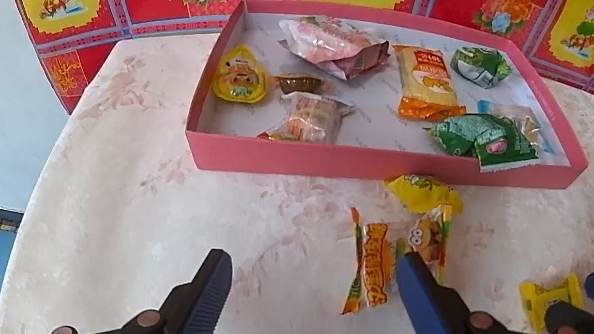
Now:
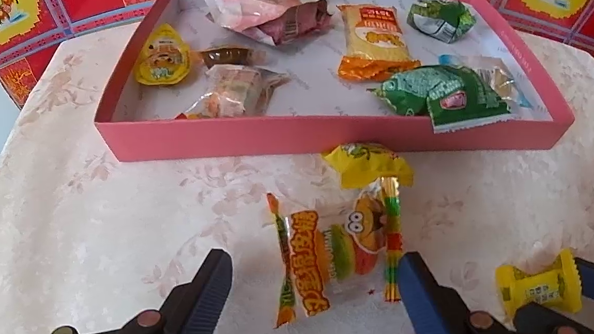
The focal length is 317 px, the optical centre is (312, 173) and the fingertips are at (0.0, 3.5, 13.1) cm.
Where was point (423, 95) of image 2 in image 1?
[471, 139]
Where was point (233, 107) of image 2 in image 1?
[315, 133]
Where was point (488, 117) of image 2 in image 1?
[521, 161]
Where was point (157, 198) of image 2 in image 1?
[238, 207]
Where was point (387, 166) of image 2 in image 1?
[445, 196]
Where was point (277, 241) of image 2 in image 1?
[355, 245]
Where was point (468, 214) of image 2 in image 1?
[498, 239]
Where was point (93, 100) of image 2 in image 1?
[163, 105]
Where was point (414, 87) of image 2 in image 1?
[464, 131]
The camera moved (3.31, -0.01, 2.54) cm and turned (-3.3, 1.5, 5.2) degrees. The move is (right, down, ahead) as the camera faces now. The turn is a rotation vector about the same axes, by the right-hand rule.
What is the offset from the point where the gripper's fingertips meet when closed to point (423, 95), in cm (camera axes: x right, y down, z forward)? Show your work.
Match in image 1: (471, 139)
Lens distortion: too large to triangulate
Depth: about 14.8 cm
Right of the camera: about 5.5 cm
Down from the camera: about -3.9 cm
From the fingertips = (right, down, depth) - fingertips = (5.5, -3.9, 14.8) - (0.0, 3.5, 13.1) = (5.5, -7.4, 1.7) cm
Is that point where the fingertips would close? no
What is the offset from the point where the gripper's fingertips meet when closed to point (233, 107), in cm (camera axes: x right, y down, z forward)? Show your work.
Match in image 1: (315, 133)
Lens distortion: small
Without the rotation = (315, 133) rotated by (3.3, -1.5, -5.2) degrees = (302, 115)
Shift in x = 302 - 233 = 69 px
Pixels from centre = 302 - 312 = -10 px
Depth = (focal length * move right - pixels from centre * move ahead) / shift = (317 * 3.31 - (-10) * 2.54) / 69 = (1049.27 - (-25.4)) / 69 = 1074.67 / 69 = 15.6 cm
Right of the camera: about -4.1 cm
Down from the camera: about -3.4 cm
From the fingertips = (right, down, depth) - fingertips = (-4.1, -3.4, 15.6) - (0.0, 3.5, 13.1) = (-4.1, -6.9, 2.5) cm
Is that point where the fingertips would close? no
